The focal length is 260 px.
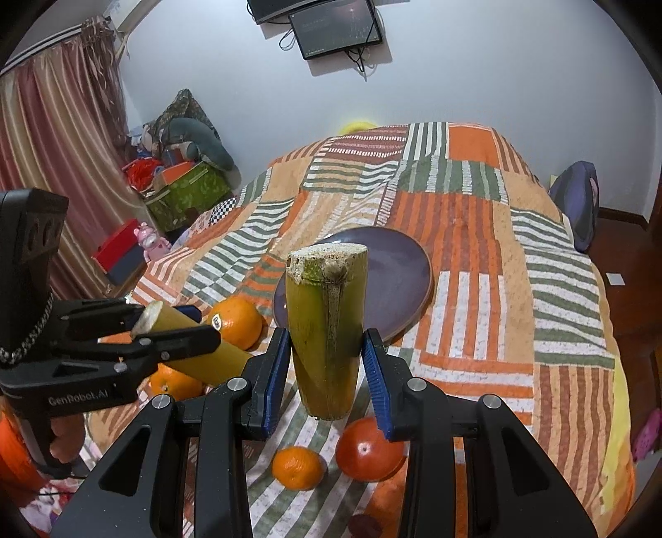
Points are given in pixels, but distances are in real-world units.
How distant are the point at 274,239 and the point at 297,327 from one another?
37.6 centimetres

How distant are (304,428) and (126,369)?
15.9 cm

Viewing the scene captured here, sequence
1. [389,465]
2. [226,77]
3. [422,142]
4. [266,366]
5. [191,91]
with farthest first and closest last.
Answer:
[191,91] → [226,77] → [422,142] → [389,465] → [266,366]

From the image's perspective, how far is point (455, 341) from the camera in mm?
214

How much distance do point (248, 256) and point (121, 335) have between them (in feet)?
0.903

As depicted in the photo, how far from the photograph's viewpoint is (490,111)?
0.852m

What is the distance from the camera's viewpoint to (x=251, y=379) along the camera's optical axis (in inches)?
3.28

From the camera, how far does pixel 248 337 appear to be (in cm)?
27.8

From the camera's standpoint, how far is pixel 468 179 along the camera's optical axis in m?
0.377

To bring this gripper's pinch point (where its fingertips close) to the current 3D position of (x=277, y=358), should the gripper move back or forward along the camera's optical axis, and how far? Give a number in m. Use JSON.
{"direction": "back", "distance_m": 0.034}

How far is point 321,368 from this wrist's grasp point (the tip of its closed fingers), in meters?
0.021

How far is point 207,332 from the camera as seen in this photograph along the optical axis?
0.452 feet

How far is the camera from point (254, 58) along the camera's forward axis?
995 millimetres

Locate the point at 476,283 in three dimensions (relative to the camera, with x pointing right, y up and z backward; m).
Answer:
(0.168, -0.010, -0.247)

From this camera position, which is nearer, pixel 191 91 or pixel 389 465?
pixel 389 465

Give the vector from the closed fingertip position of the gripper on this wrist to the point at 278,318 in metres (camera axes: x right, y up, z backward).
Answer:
(-0.054, -0.015, -0.167)

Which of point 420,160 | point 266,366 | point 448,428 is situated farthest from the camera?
point 420,160

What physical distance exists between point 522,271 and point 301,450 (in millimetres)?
294

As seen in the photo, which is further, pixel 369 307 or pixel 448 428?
pixel 369 307

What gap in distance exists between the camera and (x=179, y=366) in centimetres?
14.2

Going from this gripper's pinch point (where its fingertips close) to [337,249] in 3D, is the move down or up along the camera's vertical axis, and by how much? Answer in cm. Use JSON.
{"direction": "up", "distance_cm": 4.6}

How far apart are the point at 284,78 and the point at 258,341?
137.4 cm

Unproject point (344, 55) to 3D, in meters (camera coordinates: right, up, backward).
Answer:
(0.099, 1.063, -0.899)

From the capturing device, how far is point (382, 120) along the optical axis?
1108 mm

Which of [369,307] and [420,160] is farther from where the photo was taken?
[420,160]

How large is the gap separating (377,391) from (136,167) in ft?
6.494

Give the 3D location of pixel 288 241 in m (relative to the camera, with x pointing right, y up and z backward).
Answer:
(-0.057, 0.054, -0.417)
